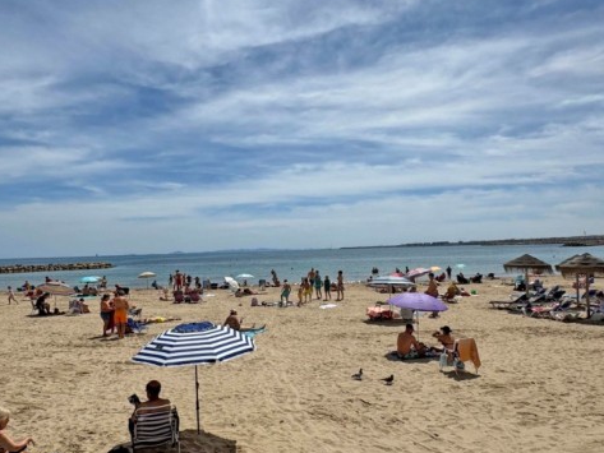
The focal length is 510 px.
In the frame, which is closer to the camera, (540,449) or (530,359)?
(540,449)

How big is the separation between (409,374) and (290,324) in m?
7.22

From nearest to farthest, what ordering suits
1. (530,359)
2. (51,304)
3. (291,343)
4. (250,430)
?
(250,430) < (530,359) < (291,343) < (51,304)

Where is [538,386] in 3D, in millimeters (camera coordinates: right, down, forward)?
(3944, 2688, 8863)

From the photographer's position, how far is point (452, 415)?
24.4 feet

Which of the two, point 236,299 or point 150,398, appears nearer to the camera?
point 150,398

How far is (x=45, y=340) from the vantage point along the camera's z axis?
559 inches

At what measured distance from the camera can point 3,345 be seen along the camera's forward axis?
1340 cm

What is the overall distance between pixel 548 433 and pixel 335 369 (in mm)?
4371

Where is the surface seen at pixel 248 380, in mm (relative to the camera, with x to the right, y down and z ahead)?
(-1008, 2871, 9457)

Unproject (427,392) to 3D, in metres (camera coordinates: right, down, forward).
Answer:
(2.05, 2.75, 8.60)

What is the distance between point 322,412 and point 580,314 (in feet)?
40.3

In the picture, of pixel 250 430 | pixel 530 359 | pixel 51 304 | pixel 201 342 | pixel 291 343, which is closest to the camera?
pixel 201 342

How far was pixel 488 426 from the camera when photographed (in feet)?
22.8

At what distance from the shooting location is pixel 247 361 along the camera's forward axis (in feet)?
36.3

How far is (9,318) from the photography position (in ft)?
64.3

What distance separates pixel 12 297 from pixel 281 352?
23467 millimetres

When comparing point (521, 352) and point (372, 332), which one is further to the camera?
point (372, 332)

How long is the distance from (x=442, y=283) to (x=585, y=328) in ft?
67.3

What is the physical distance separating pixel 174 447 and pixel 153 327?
11081mm

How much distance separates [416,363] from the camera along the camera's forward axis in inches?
423

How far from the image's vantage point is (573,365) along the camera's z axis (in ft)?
33.8

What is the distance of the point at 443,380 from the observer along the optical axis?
30.5ft
